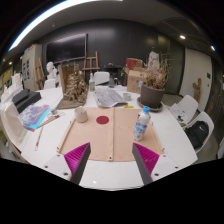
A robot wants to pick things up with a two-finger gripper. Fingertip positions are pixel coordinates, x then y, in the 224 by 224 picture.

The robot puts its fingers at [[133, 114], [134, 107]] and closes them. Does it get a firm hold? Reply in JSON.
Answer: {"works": false, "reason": "misses"}

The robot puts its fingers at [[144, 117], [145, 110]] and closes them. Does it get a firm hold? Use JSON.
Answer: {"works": true}

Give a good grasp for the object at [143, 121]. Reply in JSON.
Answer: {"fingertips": [[137, 110], [152, 116]]}

